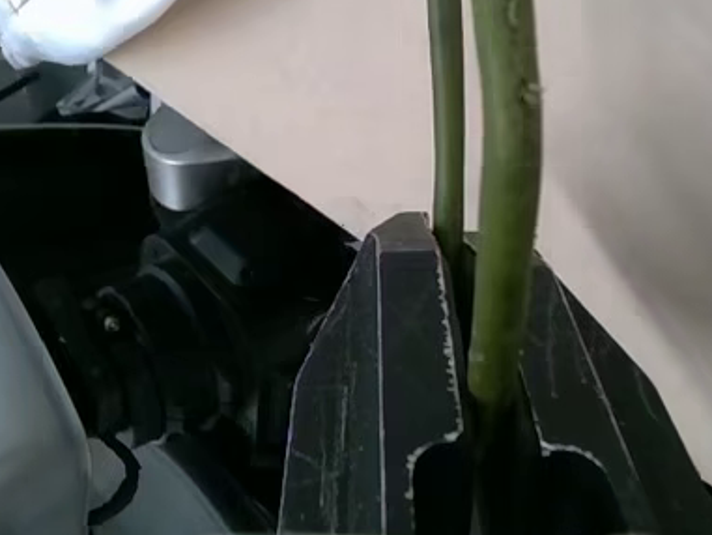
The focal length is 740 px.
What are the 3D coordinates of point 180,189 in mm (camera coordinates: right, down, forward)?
(-109, -49, 463)

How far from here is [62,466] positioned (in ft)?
0.99

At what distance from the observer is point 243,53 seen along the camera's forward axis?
19.5 centimetres

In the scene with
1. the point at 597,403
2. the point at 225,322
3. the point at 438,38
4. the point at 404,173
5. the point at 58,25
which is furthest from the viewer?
the point at 225,322

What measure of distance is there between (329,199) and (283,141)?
22mm

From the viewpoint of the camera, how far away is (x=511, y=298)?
6.5 centimetres

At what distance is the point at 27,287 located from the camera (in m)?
0.35

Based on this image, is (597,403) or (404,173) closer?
(597,403)

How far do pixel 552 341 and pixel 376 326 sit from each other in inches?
0.64

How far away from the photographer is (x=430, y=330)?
0.224 feet

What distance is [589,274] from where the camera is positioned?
0.437ft

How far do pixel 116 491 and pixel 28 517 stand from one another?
4.5cm

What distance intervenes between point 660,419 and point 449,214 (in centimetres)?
4.3

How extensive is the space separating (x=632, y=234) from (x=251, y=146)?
4.53 inches

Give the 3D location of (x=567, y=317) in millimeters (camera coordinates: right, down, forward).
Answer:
(21, 5, 72)

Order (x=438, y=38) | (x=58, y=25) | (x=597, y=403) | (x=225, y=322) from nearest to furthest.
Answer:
(x=597, y=403) < (x=438, y=38) < (x=58, y=25) < (x=225, y=322)

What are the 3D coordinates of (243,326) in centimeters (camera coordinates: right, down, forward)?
(-5.3, 2.7, 35.8)

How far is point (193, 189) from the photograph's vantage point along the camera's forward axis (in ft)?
1.51

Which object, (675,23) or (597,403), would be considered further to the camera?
(675,23)

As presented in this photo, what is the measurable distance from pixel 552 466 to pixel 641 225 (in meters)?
0.07

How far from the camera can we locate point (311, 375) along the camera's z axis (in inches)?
2.67

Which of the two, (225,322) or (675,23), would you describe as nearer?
(675,23)

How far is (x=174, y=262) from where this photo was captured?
0.39 m
